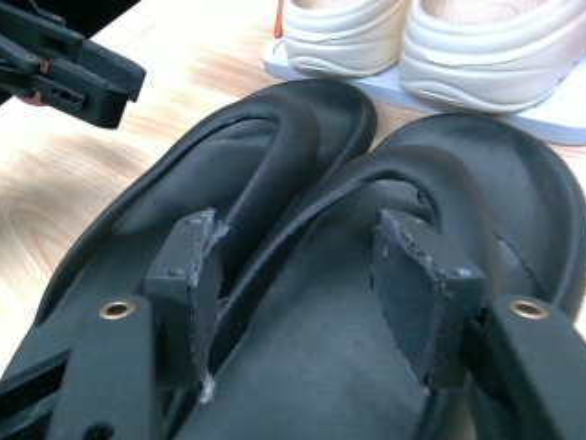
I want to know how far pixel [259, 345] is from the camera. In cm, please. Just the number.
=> 16.8
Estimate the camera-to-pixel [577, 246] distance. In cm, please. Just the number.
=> 16.6
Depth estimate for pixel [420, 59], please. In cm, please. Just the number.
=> 22.0
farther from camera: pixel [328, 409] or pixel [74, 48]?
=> pixel [74, 48]
